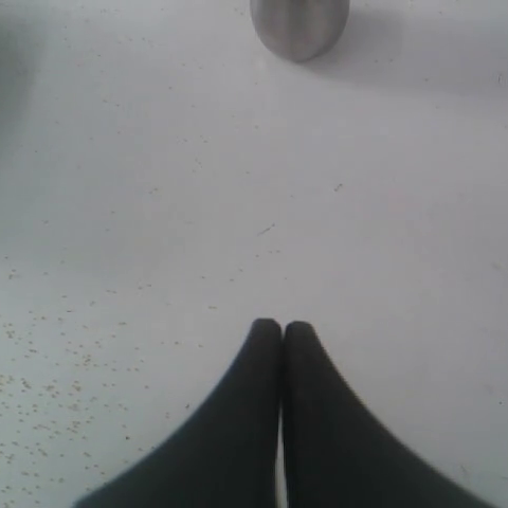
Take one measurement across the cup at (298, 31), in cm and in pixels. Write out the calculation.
Real span ≈ 6.5 cm
Endpoints: (256, 31), (342, 31)
Span in pixels = 342 - 256 = 86 px
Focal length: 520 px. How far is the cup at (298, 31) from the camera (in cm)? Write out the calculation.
Distance from the camera = focal length * real span / span in pixels = 520 * 6.5 / 86 = 39.3 cm
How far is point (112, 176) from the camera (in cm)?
38.1
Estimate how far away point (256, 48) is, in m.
0.423
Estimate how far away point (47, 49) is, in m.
0.421
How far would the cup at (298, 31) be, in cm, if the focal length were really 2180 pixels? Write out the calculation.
Distance from the camera = focal length * real span / span in pixels = 2180 * 6.5 / 86 = 164.8 cm
